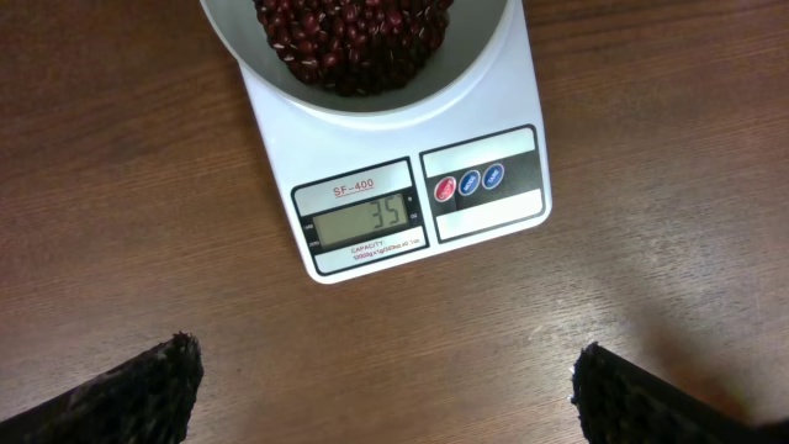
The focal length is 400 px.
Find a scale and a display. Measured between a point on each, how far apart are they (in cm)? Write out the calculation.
Scale: at (414, 183), depth ~ 22.7 cm
Display: at (374, 216), depth ~ 22.9 cm
Difference across the image ~ 3.0 cm
Depth difference = 22.9 - 22.7 = 0.2 cm
Distance = sqrt(difference across the image**2 + depth difference**2) = sqrt(3.0**2 + 0.2**2) = 3.0 cm
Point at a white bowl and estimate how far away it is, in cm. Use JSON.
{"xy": [459, 63], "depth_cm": 16.6}
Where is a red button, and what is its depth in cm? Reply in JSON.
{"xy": [448, 185], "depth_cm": 23.0}
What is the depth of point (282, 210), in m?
0.24
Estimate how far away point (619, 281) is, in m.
0.27
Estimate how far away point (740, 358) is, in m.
0.30
